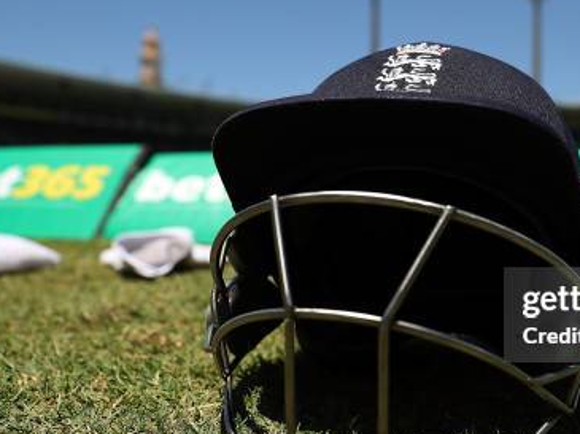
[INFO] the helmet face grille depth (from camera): 70 cm
